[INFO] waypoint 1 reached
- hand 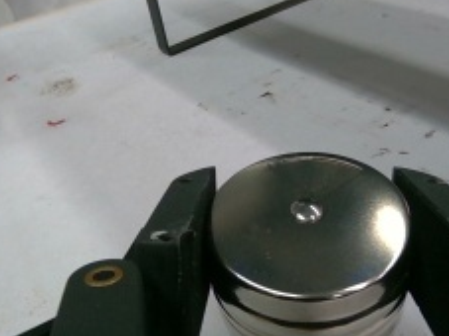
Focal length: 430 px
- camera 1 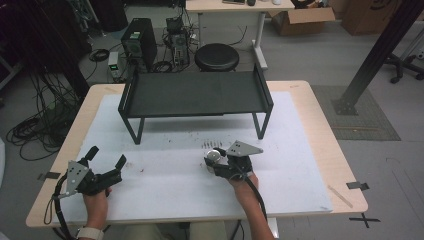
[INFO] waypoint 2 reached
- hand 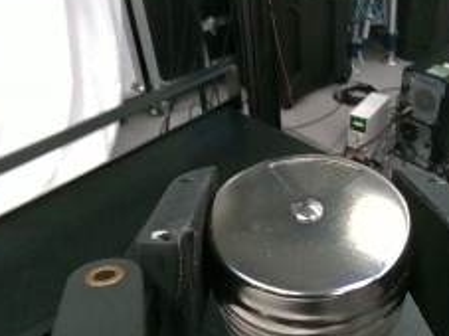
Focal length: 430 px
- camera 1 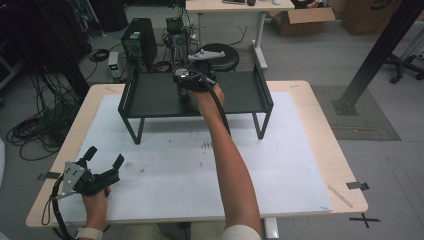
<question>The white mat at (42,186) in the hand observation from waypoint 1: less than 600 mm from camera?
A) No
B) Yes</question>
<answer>B</answer>
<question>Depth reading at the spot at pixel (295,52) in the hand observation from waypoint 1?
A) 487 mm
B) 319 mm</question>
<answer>B</answer>
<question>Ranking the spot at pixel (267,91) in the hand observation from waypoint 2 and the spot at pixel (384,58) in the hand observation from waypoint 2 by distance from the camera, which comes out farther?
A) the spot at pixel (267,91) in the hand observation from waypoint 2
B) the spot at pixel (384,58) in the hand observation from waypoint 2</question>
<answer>B</answer>
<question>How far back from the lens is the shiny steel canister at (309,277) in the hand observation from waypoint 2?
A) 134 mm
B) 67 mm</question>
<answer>B</answer>
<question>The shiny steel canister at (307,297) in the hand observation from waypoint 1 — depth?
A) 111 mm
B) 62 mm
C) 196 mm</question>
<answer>B</answer>
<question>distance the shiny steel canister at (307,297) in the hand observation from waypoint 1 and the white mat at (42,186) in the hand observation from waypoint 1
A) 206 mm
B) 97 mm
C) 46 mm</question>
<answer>A</answer>
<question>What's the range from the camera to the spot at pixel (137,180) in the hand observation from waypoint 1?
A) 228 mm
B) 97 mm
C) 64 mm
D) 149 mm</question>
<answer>A</answer>
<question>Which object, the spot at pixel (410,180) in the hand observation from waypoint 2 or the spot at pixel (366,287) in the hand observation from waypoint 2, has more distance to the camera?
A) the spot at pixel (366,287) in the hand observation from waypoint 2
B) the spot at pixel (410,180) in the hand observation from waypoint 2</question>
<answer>B</answer>
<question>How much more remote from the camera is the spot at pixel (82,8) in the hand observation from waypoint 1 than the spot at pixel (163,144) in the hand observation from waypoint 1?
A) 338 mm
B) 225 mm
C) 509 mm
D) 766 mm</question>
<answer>B</answer>
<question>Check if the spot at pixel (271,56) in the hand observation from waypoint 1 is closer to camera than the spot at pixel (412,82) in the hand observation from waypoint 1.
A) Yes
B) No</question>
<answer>B</answer>
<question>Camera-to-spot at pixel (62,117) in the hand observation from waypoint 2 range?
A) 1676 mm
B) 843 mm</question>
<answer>A</answer>
